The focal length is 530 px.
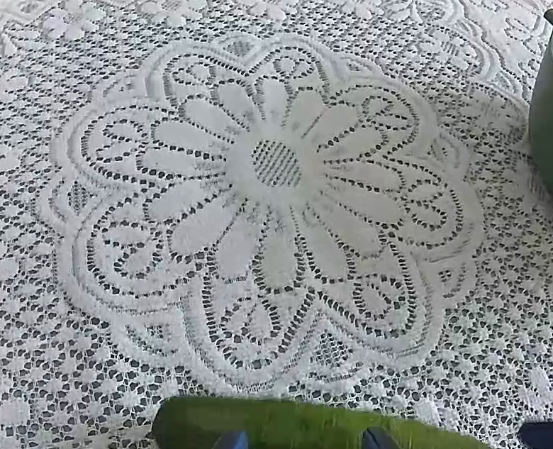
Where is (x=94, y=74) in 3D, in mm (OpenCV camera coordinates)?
(-120, -103, 329)

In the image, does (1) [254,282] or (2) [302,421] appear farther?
(1) [254,282]

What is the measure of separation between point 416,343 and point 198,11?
0.286 metres

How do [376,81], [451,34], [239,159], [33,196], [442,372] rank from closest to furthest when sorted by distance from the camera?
[442,372] < [33,196] < [239,159] < [376,81] < [451,34]

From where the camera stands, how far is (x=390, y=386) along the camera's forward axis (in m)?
0.242

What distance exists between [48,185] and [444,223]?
8.90 inches

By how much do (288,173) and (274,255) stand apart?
0.177ft

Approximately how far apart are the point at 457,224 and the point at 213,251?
14.3cm

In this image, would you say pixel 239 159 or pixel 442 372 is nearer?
pixel 442 372

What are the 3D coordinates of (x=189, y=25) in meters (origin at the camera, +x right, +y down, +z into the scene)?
(-0.064, -0.148, 0.368)

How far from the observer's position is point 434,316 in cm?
26.5

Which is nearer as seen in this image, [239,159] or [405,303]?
[405,303]

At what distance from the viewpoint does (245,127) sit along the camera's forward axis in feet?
1.033

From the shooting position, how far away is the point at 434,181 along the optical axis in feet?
1.042

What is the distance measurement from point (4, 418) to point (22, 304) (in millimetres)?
57

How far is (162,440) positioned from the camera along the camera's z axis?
192 mm

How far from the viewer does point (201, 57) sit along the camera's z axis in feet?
1.149

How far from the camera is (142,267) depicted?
25.7 centimetres

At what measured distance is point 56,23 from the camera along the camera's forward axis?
356mm

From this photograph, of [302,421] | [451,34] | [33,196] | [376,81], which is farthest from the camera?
[451,34]

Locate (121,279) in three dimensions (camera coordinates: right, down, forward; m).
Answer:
(-0.076, 0.026, 0.251)

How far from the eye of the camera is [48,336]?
0.231 m

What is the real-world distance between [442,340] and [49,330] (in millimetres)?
197
